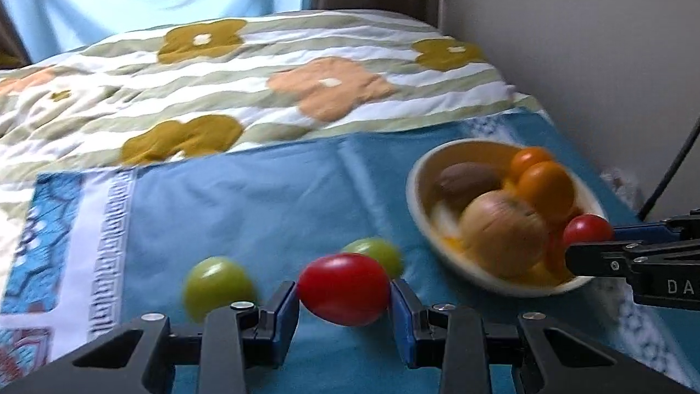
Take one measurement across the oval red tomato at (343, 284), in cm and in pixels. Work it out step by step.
Actual size ≈ 2.7 cm
Edge pixels: (343, 253), (343, 326)
Apparent size = 326 - 253 = 73 px
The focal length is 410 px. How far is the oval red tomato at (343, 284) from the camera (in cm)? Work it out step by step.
Depth = focal length × actual size / apparent size = 410 × 2.7 / 73 = 15.2 cm
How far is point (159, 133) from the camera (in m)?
0.792
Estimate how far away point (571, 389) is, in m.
0.062
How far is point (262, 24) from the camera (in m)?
1.183
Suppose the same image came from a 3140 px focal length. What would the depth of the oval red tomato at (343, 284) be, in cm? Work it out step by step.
Depth = focal length × actual size / apparent size = 3140 × 2.7 / 73 = 116.1 cm
